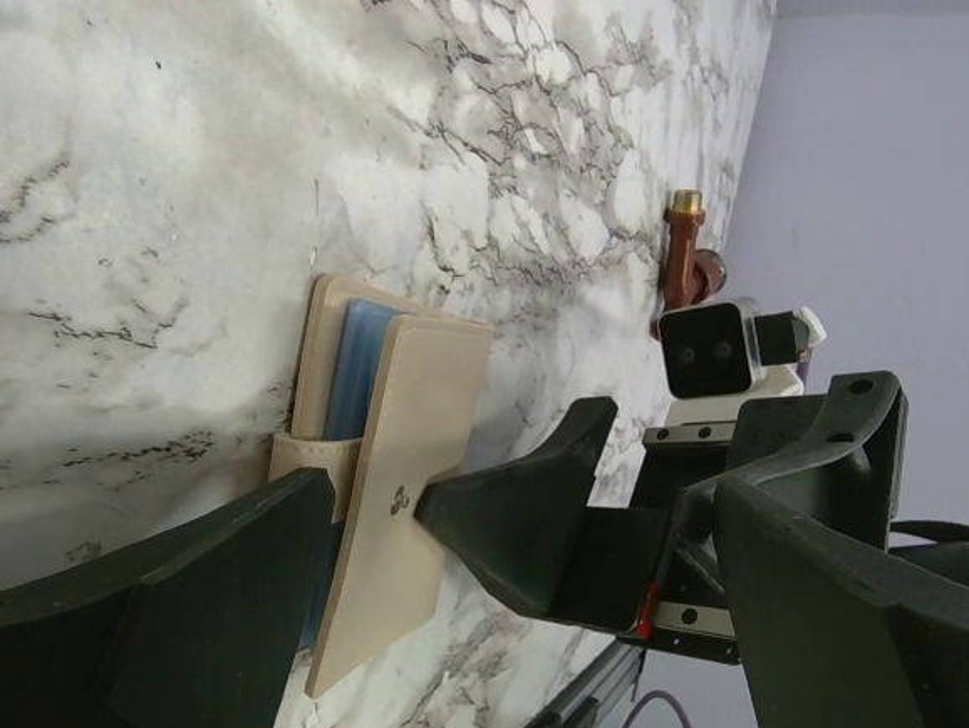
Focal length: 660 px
[INFO] fingertip-to-card holder at (433,359) lateral offset: Left: 2.4 centimeters.
[INFO] the card holder at (433,359) forward offset from the gripper tips along the tool axis: 4.8 centimeters.
